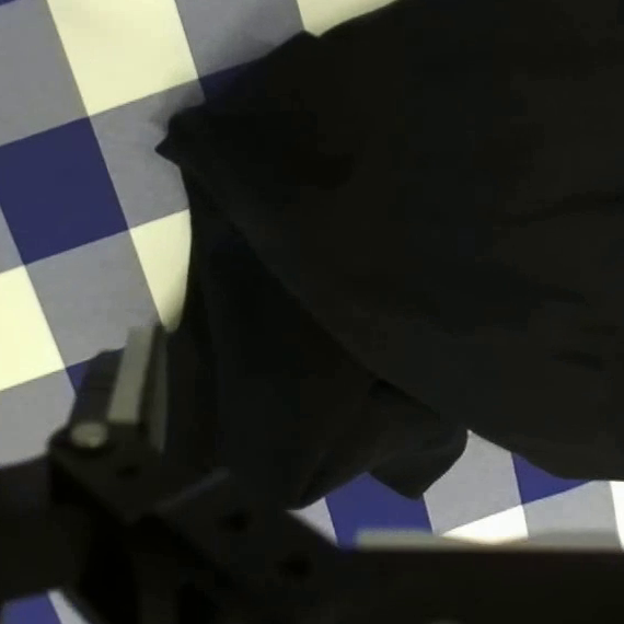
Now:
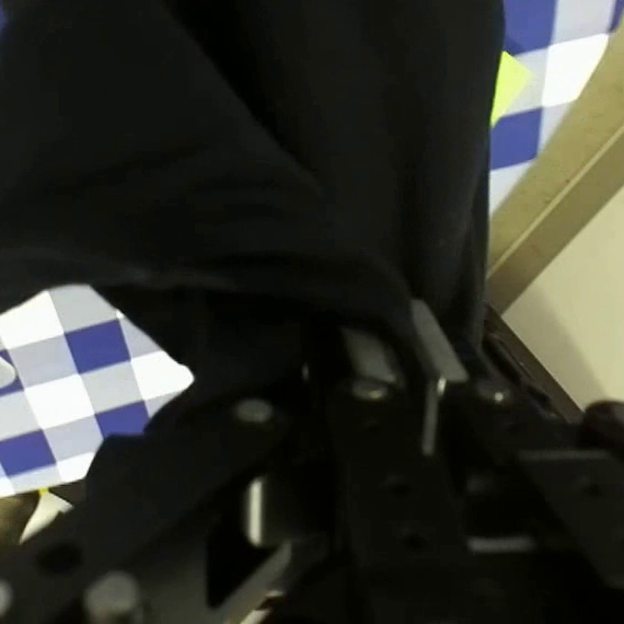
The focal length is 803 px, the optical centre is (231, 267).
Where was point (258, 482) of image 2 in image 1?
on the gripper
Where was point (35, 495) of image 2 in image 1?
out of view
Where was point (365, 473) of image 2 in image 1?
on the gripper
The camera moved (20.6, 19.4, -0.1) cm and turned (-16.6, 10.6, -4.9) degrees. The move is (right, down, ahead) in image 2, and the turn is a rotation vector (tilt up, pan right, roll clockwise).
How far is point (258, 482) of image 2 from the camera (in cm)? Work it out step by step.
Match in image 1: it moves with the camera, so can't triangulate
Estimated depth: about 11.1 cm
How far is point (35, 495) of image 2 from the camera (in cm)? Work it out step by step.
Match in image 1: out of view, so can't triangulate
Estimated depth: about 161.6 cm
